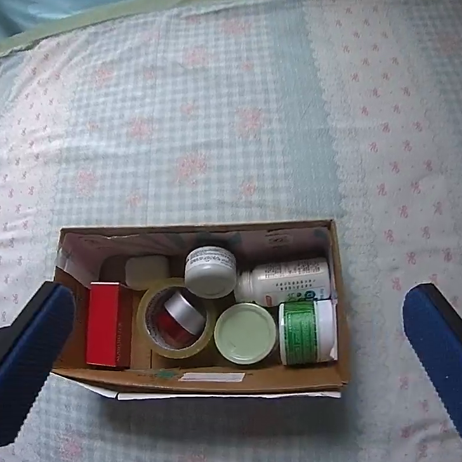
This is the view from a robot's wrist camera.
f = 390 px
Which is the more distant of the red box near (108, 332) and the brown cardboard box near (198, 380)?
The red box is further away.
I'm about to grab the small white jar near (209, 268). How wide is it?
It measures about 6 centimeters.
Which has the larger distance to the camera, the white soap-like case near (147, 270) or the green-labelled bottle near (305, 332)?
The white soap-like case is the more distant one.
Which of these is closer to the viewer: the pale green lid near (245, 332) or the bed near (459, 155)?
Pretty sure it's the pale green lid.
